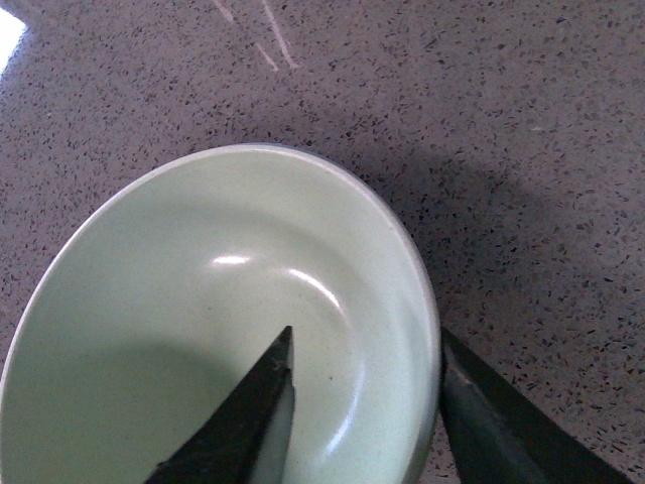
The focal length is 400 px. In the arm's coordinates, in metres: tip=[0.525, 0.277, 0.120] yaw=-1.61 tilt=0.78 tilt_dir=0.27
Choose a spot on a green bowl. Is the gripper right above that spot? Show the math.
Green bowl: pixel (238, 242)
Going straight down, the gripper lands at: (382, 336)
Offset right in the image ≈ -0.056 m
Offset up in the image ≈ 0.037 m
Image right, in the arm's axes = (cos(yaw), sin(yaw)) = (cos(-1.61), sin(-1.61)) = (-0.039, -0.999)
Image up, in the arm's axes = (-sin(yaw), cos(yaw)) = (0.999, -0.039)
Move = offset right × image right + offset up × image up = -0.056 × (-0.039, -0.999) + 0.037 × (0.999, -0.039) = (0.039, 0.055) m
New position = tip + move = (0.525, 0.277) + (0.039, 0.055) = (0.564, 0.332) m
Length of the move = √(0.039² + 0.055²) = 0.067 m
Lined up (within 0.02 m)? 0.067 ≥ 0.02, so no
